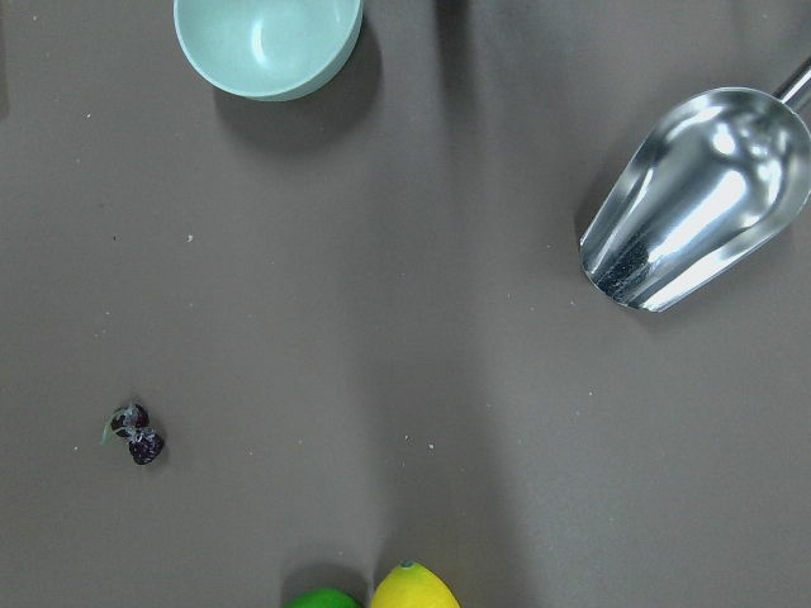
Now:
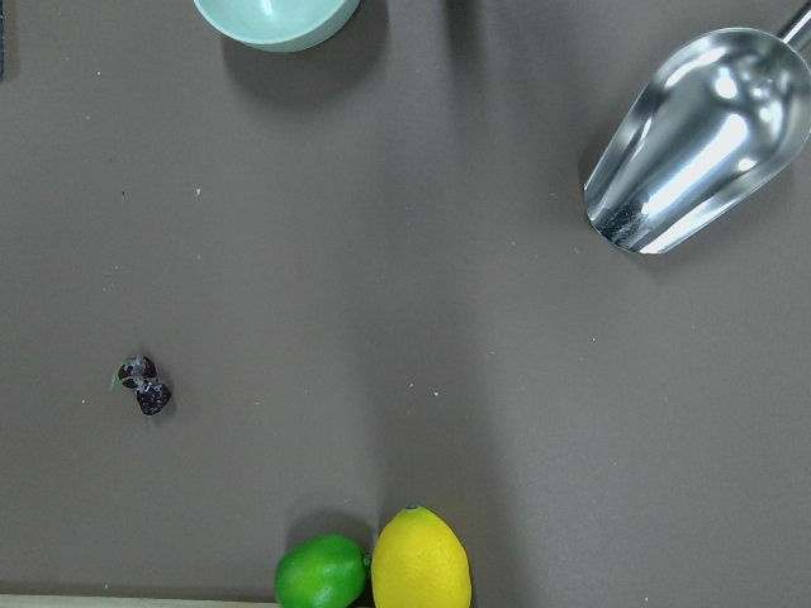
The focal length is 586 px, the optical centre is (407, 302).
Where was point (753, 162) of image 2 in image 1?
[751, 221]
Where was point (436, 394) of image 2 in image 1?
[432, 447]
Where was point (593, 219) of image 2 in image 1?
[592, 271]
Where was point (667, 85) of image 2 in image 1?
[666, 138]
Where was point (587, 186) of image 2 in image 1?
[583, 241]
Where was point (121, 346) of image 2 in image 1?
[112, 394]
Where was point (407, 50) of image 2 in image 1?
[401, 97]
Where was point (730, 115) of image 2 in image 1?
[729, 171]
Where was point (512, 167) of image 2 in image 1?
[508, 218]
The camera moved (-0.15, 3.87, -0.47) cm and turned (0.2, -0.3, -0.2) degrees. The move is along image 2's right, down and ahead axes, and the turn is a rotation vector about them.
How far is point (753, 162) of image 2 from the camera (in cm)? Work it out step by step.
Same point in image 1: (751, 221)
Lens distortion: small
With the camera's turn undone = (751, 221) rotated by (-0.2, 0.3, 0.2) degrees = (755, 224)
Disparity in y = 224 - 162 = 62 px
Pixels from centre = 224 - 302 = -78 px
Depth = (focal length * move down - pixels from centre * move ahead) / disparity = (586 * 3.87 - (-78) * (-0.47)) / 62 = (2267.82 - 36.66) / 62 = 2231.16 / 62 = 36.0 cm
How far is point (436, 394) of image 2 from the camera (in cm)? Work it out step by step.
Same point in image 1: (432, 447)
Lens distortion: small
With the camera's turn undone = (432, 447) rotated by (-0.2, 0.3, 0.2) degrees = (435, 449)
Disparity in y = 449 - 394 = 55 px
Pixels from centre = 449 - 302 = 147 px
Depth = (focal length * move down - pixels from centre * move ahead) / disparity = (586 * 3.87 - 147 * (-0.47)) / 55 = (2267.82 - (-69.09)) / 55 = 2336.91 / 55 = 42.5 cm
